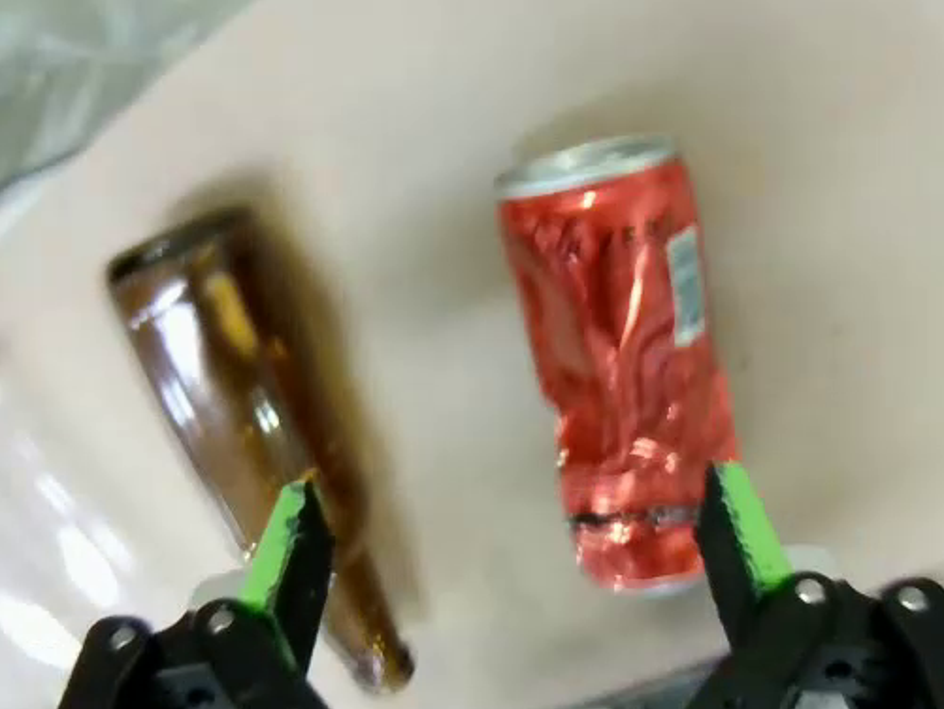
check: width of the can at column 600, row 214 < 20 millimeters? no
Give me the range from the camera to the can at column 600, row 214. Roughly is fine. 164 millimeters
